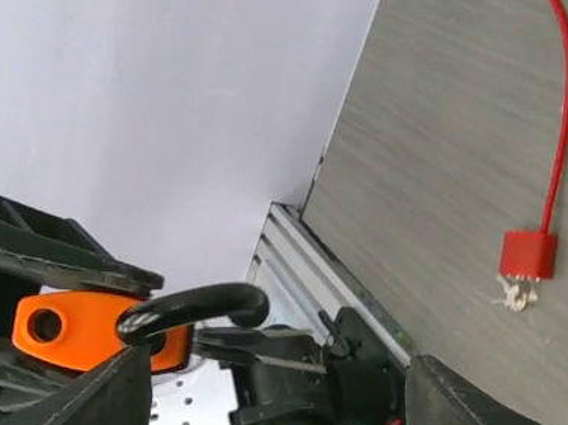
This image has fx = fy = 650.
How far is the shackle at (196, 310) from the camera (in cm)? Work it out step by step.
Real size ≈ 3.8 cm
Endpoints: (118, 323), (267, 300)
Size in pixels = √((267 − 118)² + (323 − 300)²) = 151 px
Depth = focal length × real size ÷ size in pixels = 650 × 3.8 ÷ 151 = 16.4 cm
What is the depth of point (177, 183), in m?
0.742
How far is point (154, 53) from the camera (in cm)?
65.7
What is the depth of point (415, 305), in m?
0.560
